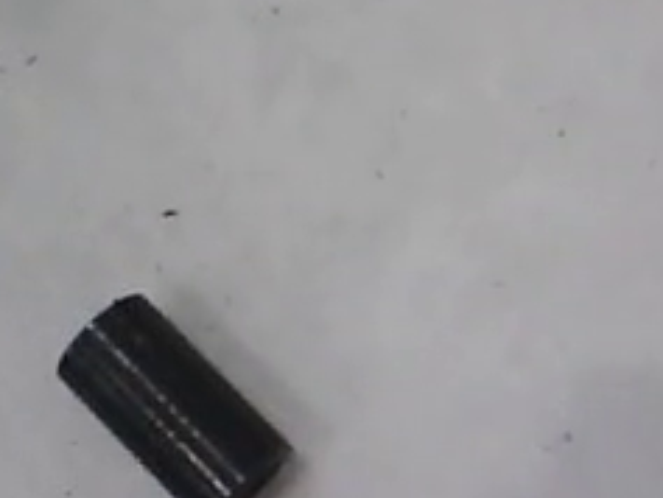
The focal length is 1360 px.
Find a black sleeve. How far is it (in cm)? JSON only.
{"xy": [174, 415], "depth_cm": 19.9}
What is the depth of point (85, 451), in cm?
21.5
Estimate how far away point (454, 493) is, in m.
0.207
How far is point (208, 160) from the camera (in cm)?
21.7
